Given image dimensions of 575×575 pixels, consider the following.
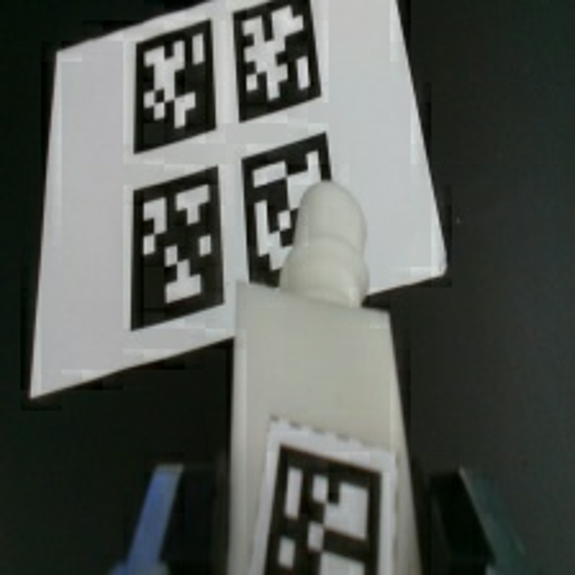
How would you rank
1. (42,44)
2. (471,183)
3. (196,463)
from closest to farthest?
(196,463), (471,183), (42,44)

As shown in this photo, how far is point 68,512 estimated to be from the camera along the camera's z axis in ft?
0.62

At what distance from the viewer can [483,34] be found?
23.2 cm

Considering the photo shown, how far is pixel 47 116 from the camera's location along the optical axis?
0.25 meters

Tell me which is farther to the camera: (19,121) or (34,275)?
(19,121)

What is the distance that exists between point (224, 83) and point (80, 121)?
3.43 inches

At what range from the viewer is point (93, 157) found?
236 mm

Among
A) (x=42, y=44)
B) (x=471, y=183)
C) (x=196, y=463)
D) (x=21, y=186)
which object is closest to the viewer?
(x=196, y=463)

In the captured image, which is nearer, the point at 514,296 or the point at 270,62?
the point at 514,296

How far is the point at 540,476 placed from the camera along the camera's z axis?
0.569 feet

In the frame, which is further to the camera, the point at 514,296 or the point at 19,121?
the point at 19,121

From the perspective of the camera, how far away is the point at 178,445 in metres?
0.19

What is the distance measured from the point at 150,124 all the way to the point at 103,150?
2.8 cm

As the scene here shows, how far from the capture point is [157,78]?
246 mm

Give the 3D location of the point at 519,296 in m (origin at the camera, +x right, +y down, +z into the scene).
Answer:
(0.108, 0.004, 0.193)

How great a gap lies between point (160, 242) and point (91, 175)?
0.169 feet

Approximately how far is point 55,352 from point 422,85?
8.32 inches

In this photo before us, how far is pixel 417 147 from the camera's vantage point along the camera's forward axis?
21.8cm

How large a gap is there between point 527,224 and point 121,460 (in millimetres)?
207

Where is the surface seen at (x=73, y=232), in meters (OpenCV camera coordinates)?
(-0.121, -0.016, 0.225)

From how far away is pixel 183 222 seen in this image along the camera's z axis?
220 mm

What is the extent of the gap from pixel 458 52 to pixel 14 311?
25.6cm

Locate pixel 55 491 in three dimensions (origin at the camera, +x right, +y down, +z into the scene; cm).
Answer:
(-11.1, 5.5, 19.2)
